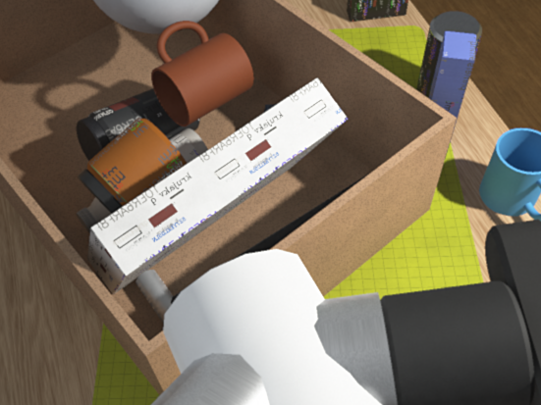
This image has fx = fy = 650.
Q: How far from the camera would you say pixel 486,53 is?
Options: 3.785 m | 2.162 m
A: 2.162 m
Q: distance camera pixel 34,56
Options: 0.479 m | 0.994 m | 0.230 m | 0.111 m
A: 0.994 m
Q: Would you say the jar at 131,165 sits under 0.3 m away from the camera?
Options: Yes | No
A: No
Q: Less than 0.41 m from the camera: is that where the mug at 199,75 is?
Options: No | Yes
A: No
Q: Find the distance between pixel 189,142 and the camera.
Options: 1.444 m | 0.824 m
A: 0.824 m
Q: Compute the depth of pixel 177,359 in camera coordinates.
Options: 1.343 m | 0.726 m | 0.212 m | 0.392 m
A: 0.392 m
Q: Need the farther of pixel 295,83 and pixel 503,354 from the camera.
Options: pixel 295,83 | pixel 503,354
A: pixel 295,83
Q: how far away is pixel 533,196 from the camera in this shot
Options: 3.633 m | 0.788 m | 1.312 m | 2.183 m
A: 0.788 m
